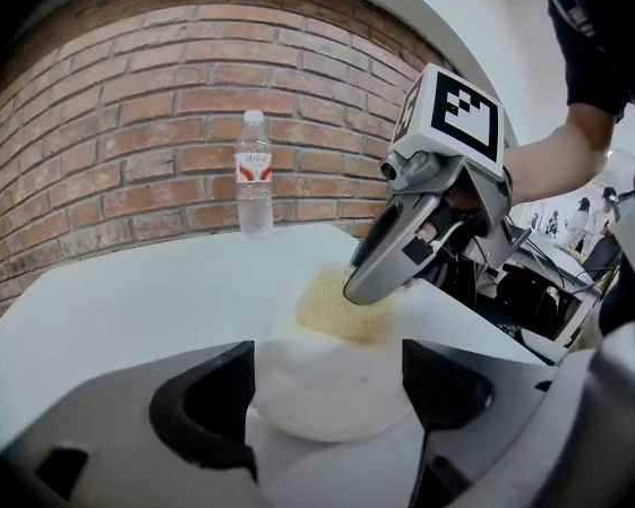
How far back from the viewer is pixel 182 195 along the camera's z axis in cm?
28.8

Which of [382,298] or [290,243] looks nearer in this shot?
[382,298]

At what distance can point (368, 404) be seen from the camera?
81 millimetres

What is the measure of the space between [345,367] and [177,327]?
0.498 feet

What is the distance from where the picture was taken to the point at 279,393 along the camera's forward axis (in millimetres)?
88

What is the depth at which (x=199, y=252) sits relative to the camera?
26.5 cm

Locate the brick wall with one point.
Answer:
[139,108]

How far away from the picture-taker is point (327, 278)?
0.489 feet

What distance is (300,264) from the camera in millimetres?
246

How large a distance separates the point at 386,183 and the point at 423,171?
0.418 meters

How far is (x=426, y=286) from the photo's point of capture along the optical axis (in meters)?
0.195

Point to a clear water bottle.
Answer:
(252, 175)

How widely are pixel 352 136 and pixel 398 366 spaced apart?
1.549ft

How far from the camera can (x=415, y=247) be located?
11.6 cm

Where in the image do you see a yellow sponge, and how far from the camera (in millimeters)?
(334, 307), 144 millimeters

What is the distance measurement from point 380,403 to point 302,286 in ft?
0.458

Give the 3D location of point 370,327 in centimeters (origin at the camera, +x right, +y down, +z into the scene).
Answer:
(4.6, 6.4, 13.6)

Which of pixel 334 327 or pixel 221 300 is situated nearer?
pixel 334 327

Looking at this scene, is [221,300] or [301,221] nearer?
[221,300]

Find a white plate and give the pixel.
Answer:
(322, 399)

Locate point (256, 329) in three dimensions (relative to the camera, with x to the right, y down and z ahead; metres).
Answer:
(-0.053, 0.065, 0.136)
